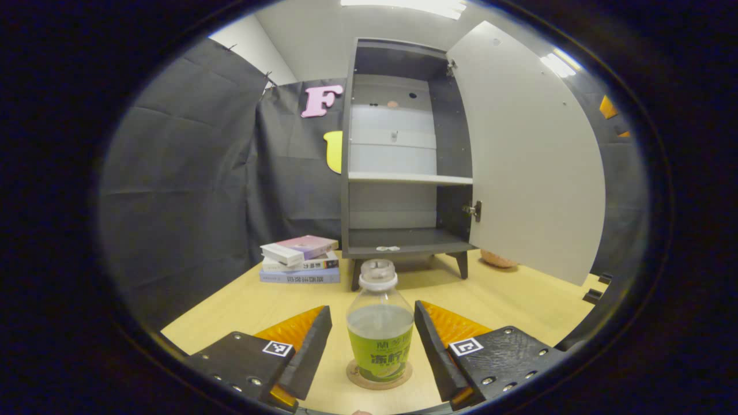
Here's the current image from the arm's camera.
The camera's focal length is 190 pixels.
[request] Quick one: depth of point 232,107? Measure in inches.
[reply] 30.1 inches from the camera.
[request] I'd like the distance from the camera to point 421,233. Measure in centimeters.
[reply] Point 421,233 sits about 64.7 centimeters away.
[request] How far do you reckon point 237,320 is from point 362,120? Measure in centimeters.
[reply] Roughly 88.3 centimeters in a straight line.
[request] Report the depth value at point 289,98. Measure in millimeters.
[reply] That's 1079 millimeters.
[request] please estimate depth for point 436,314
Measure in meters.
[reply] I'd say 0.116 meters.
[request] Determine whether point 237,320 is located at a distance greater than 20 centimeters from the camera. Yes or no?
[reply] Yes
